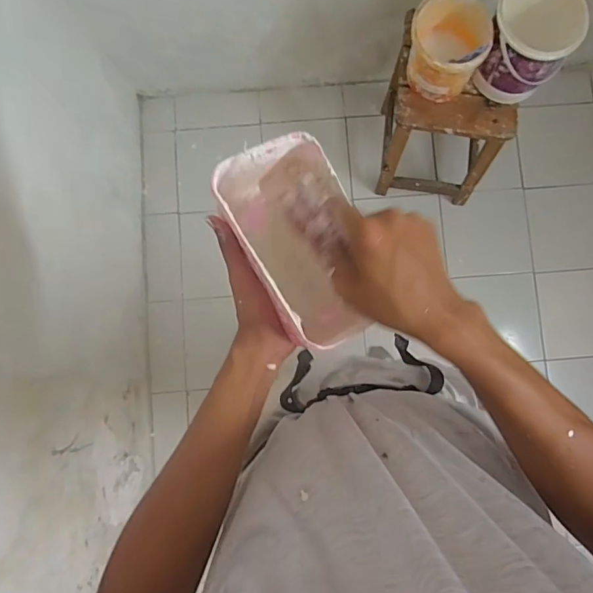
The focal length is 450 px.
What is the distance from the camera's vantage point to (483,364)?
333mm

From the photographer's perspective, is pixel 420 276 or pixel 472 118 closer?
pixel 420 276

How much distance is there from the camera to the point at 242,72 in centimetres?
143.5

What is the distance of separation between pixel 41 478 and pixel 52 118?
795 mm

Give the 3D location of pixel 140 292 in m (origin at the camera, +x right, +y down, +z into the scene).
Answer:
(-0.496, -0.014, 1.522)

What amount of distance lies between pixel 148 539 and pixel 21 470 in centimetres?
68.6

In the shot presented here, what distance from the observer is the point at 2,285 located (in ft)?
2.984

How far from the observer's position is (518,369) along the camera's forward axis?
33.6 centimetres

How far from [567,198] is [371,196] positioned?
71.2 cm

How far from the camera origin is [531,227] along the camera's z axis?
1570mm

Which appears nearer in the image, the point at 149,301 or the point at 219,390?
the point at 219,390

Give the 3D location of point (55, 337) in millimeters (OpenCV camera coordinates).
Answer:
(-522, 90, 1054)

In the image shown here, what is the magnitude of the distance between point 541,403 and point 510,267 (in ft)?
4.780

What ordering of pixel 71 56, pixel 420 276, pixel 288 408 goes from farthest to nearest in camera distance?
pixel 71 56 → pixel 288 408 → pixel 420 276

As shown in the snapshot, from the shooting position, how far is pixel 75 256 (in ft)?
3.747

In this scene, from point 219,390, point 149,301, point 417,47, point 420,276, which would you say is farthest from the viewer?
point 149,301

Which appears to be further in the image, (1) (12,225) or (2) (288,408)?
(1) (12,225)

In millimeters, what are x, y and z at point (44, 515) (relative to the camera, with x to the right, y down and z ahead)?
(-506, 446, 987)

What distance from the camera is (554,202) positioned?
1530mm

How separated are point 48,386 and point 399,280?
3.088 feet

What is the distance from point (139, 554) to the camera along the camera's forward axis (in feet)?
1.270

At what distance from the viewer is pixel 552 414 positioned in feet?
1.076

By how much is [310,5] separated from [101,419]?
1.218 m
